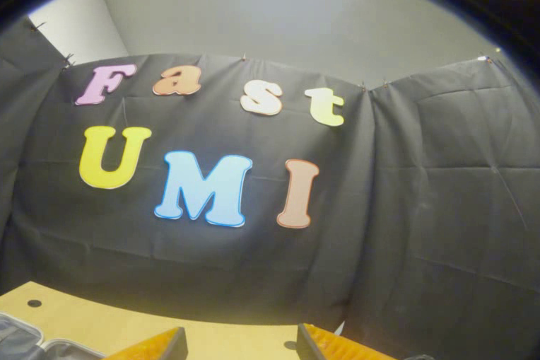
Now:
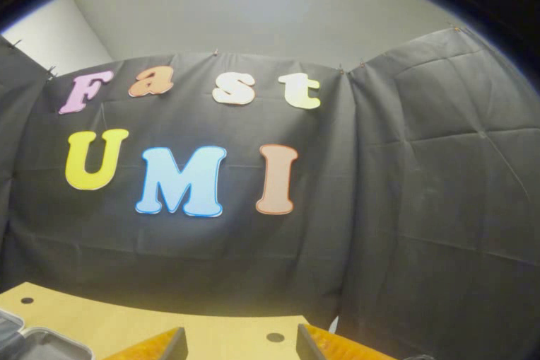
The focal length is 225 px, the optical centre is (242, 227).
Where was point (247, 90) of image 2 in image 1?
[275, 100]
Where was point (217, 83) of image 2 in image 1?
[245, 90]
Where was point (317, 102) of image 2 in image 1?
[340, 119]
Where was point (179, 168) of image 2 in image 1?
[203, 175]
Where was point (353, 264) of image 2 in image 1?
[361, 279]
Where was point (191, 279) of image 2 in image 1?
[206, 287]
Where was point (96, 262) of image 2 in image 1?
[107, 264]
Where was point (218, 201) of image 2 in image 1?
[241, 212]
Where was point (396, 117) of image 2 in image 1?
[414, 142]
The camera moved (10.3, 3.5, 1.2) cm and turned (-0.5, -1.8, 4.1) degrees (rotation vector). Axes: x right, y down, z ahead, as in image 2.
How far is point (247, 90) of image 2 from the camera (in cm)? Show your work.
Match in image 1: (275, 100)
Lens distortion: too large to triangulate
Depth by eye ~ 83.4 cm
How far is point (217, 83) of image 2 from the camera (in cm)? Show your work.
Match in image 1: (245, 90)
Lens distortion: too large to triangulate
Depth by eye ~ 82.1 cm
